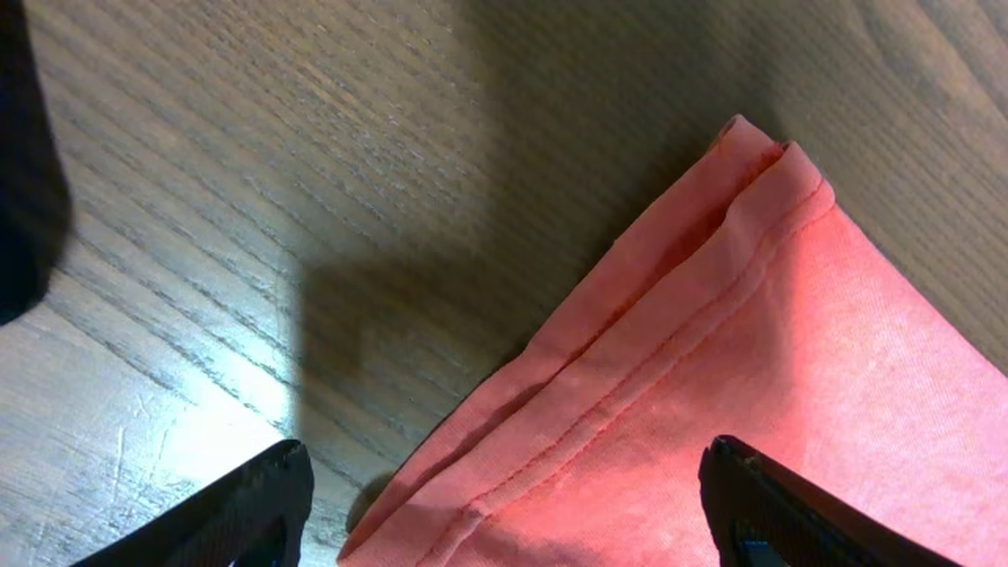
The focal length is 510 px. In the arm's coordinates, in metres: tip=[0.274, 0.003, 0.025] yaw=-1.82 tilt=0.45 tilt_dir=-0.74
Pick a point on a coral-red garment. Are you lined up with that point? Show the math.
Coral-red garment: pixel (744, 328)
Where the gripper would land: (471, 404)
Error right in the picture ≈ 0.077 m
Error up in the picture ≈ 0.019 m
Picture right, in the arm's axes = (cos(yaw), sin(yaw)) = (cos(-1.82), sin(-1.82)) = (-0.247, -0.969)
Picture up, in the arm's axes = (-sin(yaw), cos(yaw)) = (0.969, -0.247)
Move = error right × picture right + error up × picture up = 0.077 × (-0.247, -0.969) + 0.019 × (0.969, -0.247) = (-0.001, -0.079) m
New position = tip + move = (0.274, 0.003) + (-0.001, -0.079) = (0.273, -0.076) m
Length of the move = √((-0.001)² + (-0.079)²) = 0.079 m
Lined up (within 0.02 m)? 0.079 ≥ 0.02, so no
